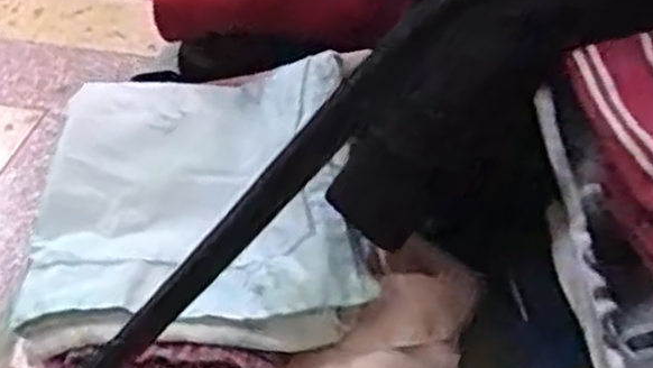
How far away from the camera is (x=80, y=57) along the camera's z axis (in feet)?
6.059

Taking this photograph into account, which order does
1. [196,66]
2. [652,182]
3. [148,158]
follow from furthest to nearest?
[196,66] → [148,158] → [652,182]

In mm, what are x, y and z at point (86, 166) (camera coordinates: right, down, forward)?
(-194, -14, 687)

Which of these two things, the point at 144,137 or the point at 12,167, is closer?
the point at 144,137

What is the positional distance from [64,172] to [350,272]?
0.262 metres

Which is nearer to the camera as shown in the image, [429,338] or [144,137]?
[429,338]

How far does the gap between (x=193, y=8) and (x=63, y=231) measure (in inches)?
10.61

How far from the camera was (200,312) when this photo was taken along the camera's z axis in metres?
0.569

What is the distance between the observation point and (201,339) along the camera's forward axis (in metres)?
0.565

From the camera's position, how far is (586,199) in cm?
48.7

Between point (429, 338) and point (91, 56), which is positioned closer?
point (429, 338)

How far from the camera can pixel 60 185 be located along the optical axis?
2.235 ft

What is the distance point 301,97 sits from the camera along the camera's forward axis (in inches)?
27.67

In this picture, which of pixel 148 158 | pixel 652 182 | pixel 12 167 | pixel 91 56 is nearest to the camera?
pixel 652 182

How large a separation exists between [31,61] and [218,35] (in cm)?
107.0

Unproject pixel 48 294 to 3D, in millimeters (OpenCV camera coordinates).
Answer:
(-191, 76, 584)

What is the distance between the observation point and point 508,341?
1.923ft

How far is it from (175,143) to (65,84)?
1132 millimetres

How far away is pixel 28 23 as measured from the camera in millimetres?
1953

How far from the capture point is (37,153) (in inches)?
59.97

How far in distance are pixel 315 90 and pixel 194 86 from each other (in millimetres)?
143

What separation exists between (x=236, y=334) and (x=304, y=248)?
0.074 m

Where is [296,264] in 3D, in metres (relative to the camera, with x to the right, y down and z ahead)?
(-0.020, 0.054, 0.578)
